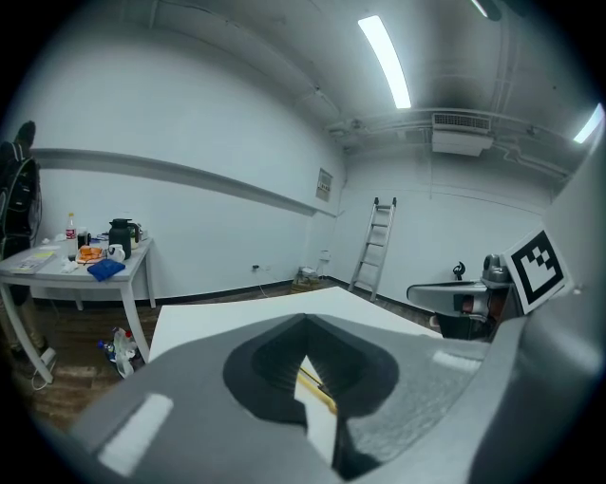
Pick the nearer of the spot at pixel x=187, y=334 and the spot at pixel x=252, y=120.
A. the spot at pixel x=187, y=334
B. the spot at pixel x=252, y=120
A.

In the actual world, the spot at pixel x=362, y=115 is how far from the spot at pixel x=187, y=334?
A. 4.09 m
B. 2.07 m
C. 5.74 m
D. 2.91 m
D.

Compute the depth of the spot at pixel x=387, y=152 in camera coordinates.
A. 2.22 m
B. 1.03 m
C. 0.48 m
A.

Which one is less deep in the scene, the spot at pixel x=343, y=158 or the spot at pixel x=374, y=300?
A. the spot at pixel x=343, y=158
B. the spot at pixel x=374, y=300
B.

